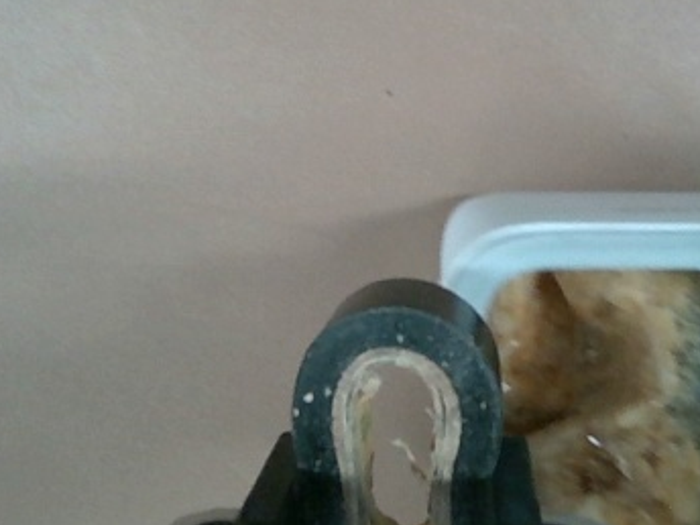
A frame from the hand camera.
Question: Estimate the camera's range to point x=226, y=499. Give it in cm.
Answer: The photo places point x=226, y=499 at a depth of 32.2 cm.

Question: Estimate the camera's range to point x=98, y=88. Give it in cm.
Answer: The photo places point x=98, y=88 at a depth of 29.4 cm.

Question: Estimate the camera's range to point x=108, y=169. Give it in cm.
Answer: The photo places point x=108, y=169 at a depth of 30.0 cm.

